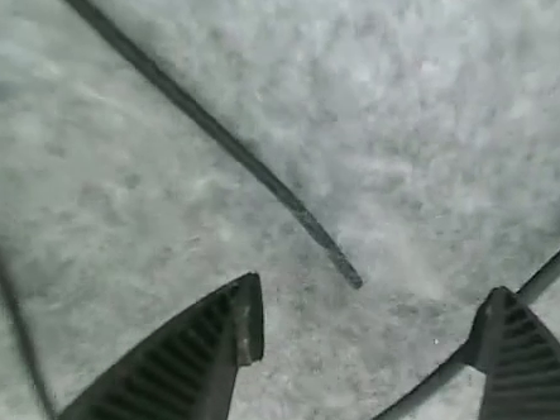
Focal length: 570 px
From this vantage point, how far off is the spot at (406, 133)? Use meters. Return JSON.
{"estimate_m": 0.145}
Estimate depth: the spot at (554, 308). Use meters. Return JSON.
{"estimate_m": 0.178}
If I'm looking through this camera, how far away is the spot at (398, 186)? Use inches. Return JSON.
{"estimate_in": 6.0}
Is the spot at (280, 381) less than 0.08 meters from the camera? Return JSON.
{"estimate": false}
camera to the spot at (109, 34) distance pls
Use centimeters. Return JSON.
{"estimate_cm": 12.6}
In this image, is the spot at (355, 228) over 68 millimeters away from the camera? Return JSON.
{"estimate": true}
